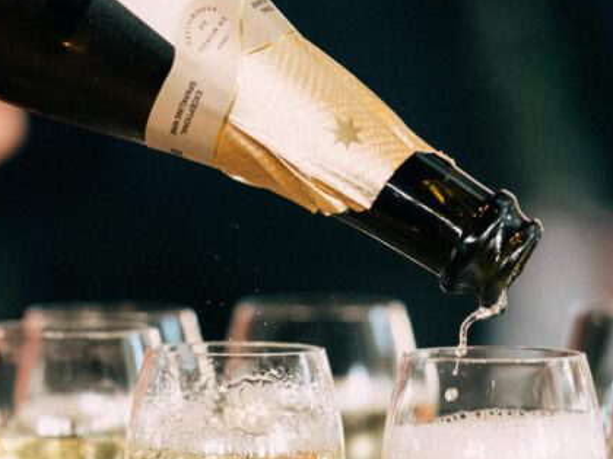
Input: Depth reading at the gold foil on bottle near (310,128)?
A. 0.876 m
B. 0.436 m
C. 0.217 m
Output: A
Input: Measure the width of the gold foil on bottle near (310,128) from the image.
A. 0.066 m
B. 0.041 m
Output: B
